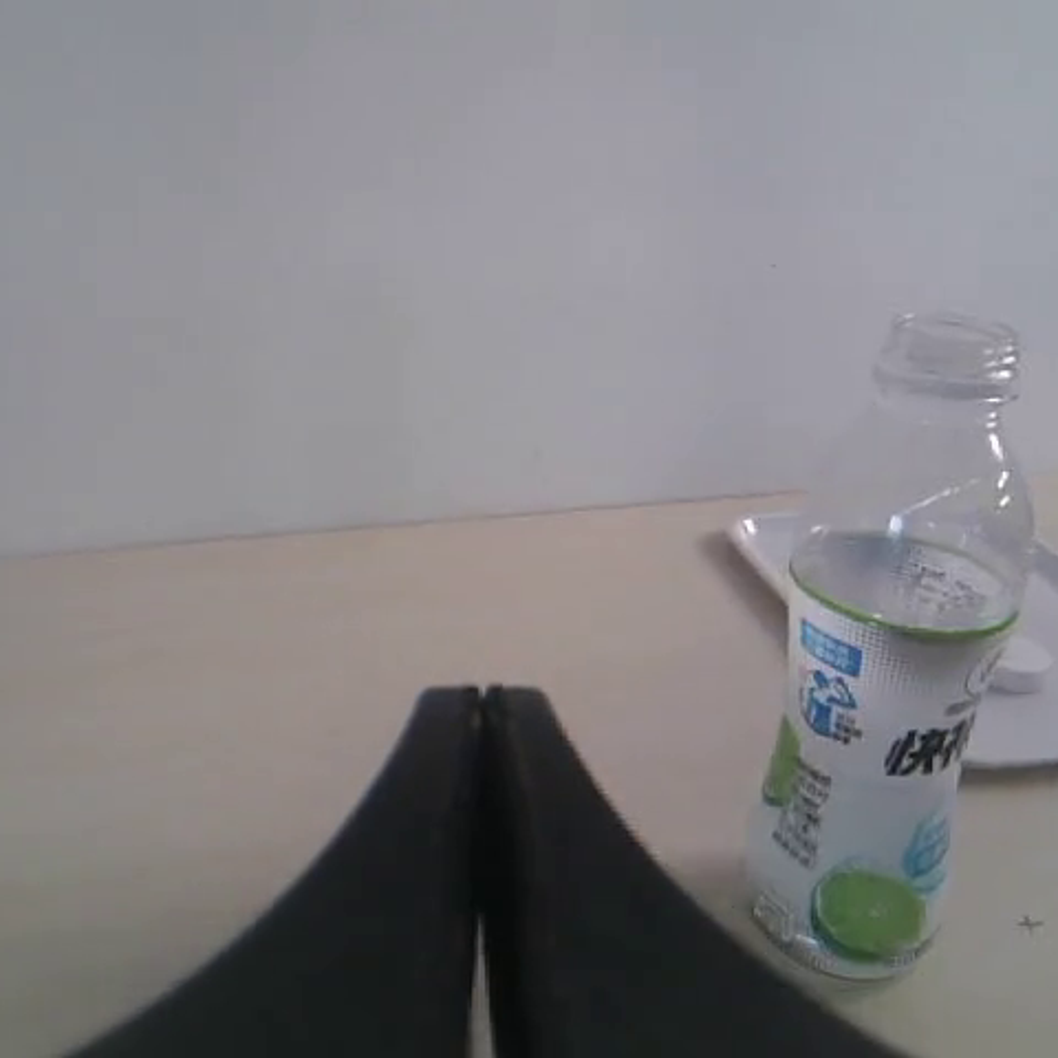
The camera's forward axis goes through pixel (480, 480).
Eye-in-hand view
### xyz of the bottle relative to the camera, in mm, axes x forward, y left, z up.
(329, -131, -20)

